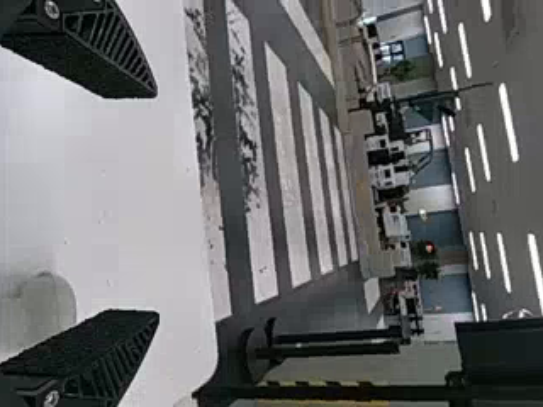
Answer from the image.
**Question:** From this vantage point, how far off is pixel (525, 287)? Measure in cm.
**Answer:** 617.4 centimeters

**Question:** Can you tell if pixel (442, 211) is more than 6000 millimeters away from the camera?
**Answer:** yes

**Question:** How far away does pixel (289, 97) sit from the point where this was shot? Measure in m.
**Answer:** 3.875 meters

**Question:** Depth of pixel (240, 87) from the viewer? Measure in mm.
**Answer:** 2738 millimeters

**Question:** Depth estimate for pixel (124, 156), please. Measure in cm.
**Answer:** 50.2 centimeters

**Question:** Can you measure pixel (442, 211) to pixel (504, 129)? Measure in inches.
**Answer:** 221.7 inches

